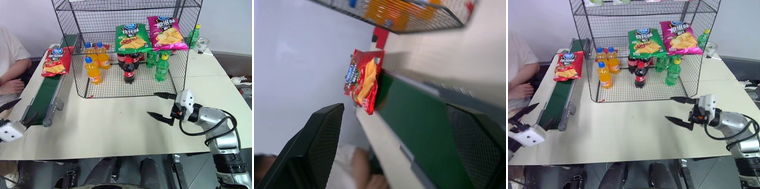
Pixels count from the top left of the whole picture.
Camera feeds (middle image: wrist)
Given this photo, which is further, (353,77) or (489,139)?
(353,77)

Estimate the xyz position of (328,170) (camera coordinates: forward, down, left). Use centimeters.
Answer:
(7.5, 3.7, 2.5)

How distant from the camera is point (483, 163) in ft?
0.216

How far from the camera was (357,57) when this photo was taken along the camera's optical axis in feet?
1.459

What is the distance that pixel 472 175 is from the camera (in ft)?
0.240

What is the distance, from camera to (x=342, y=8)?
39.2 centimetres

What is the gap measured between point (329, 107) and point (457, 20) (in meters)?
0.260

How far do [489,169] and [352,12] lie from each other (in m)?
0.429

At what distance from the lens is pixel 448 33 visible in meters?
0.276

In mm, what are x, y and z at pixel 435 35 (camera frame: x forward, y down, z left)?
(309, -119, -109)

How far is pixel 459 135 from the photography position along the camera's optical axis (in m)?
0.086

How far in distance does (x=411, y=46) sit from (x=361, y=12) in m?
0.153

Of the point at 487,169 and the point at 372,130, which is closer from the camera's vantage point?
the point at 487,169

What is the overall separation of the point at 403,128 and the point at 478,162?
0.161 m

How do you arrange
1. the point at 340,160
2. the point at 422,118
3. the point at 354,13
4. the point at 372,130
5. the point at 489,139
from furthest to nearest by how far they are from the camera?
the point at 340,160, the point at 372,130, the point at 354,13, the point at 422,118, the point at 489,139

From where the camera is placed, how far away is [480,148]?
6.7cm

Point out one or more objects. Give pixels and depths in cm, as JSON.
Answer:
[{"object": "bag", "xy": [363, 80], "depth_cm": 37.8}]

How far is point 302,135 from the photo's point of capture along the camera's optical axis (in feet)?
0.210
